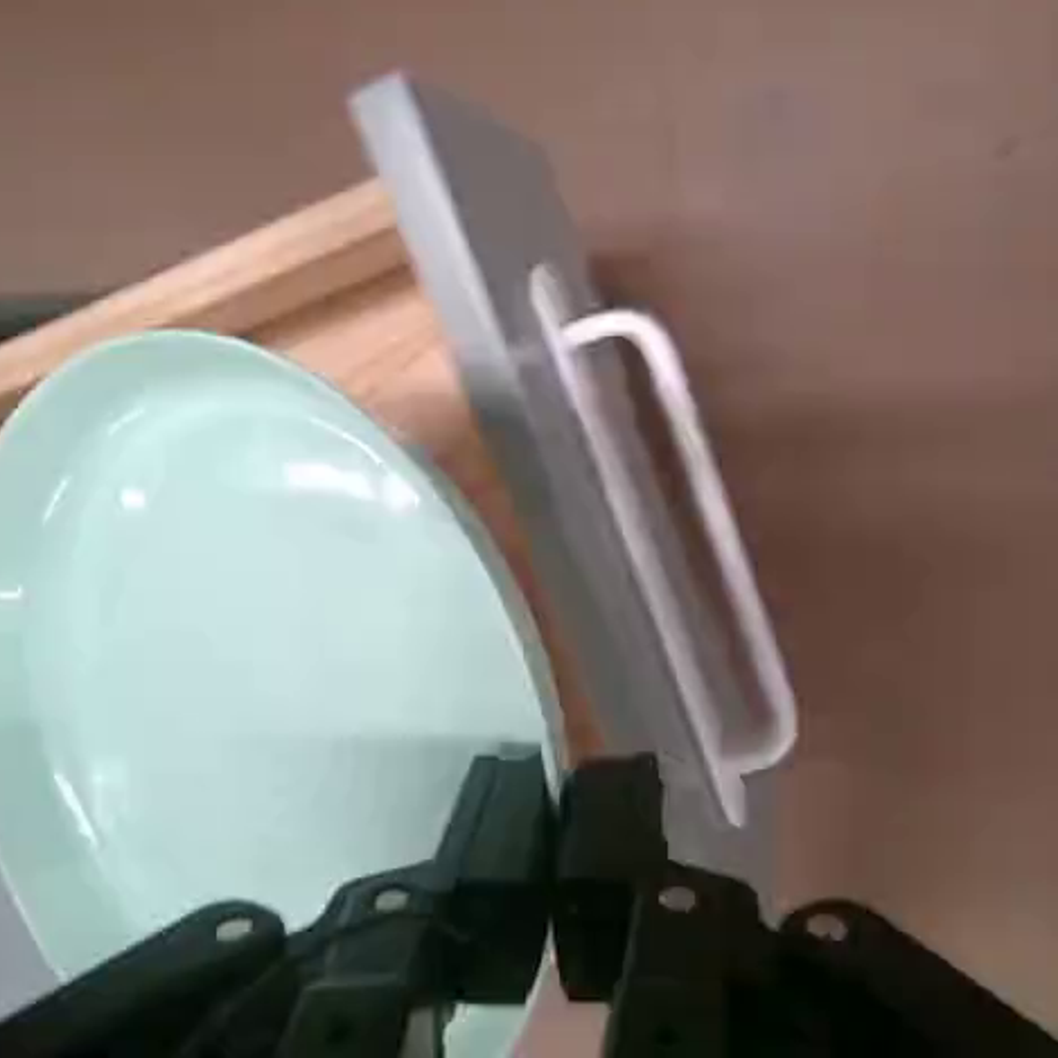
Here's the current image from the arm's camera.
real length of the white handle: 7 inches
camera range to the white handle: 12 inches
